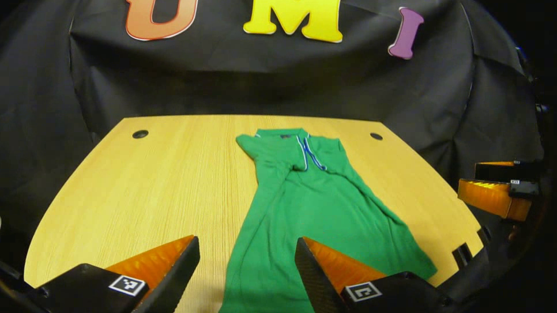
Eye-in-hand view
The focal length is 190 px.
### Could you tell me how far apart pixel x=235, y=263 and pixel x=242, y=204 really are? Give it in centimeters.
Somewhere around 11 centimeters.

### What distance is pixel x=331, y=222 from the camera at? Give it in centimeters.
Looks like 28 centimeters.

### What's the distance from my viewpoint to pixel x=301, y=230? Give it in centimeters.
26 centimeters from the camera.

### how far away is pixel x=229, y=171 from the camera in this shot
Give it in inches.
It's about 14 inches away.

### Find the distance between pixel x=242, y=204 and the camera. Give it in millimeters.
It's about 287 millimeters away.

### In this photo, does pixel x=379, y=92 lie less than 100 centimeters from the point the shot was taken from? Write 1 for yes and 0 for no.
1

